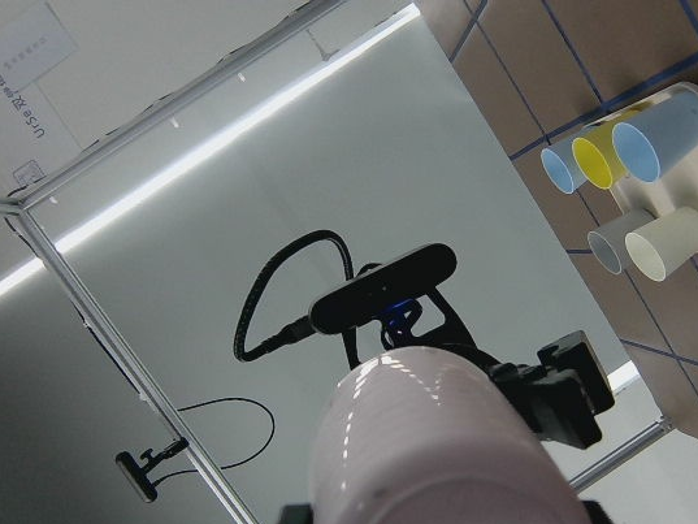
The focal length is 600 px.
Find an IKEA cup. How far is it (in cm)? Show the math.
Position in the image: (654, 139)
Edges: (650, 108), (678, 160)
Size in the image = √((678 - 650)² + (160 - 108)²) = 59 px
Real size ≈ 6.3 cm
Distance = focal length × real size / size in the image = 600 × 6.3 / 59 = 64.1 cm
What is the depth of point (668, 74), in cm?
67.5
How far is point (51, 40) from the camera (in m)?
2.231
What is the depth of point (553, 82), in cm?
92.1
